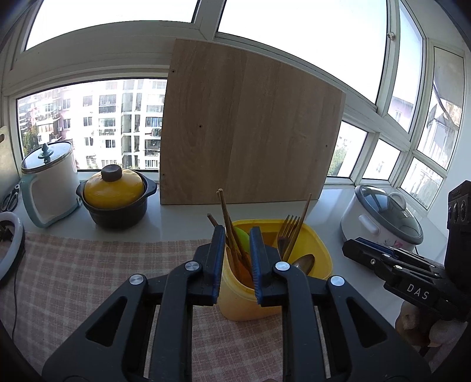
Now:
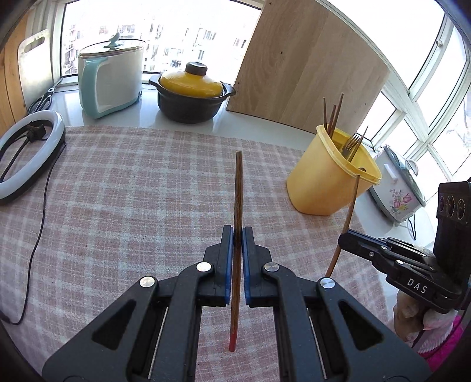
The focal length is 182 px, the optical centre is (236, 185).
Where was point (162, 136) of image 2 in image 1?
[91, 249]
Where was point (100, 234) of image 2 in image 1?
[50, 333]
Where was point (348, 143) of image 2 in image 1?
[286, 228]
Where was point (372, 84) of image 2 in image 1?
[329, 119]
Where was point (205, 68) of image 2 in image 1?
[118, 171]
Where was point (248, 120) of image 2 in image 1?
[183, 212]
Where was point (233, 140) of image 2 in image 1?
[159, 244]
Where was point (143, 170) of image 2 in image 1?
[75, 285]
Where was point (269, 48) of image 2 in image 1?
[184, 126]
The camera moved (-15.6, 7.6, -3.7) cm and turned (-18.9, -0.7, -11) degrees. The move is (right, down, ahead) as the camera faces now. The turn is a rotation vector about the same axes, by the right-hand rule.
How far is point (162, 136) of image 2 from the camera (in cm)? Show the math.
In image 1: (91, 249)
Lens distortion: too large to triangulate
Depth ≈ 32.3 cm
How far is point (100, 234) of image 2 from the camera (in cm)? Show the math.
In image 1: (50, 333)
Lens distortion: too large to triangulate
Depth ≈ 18.3 cm
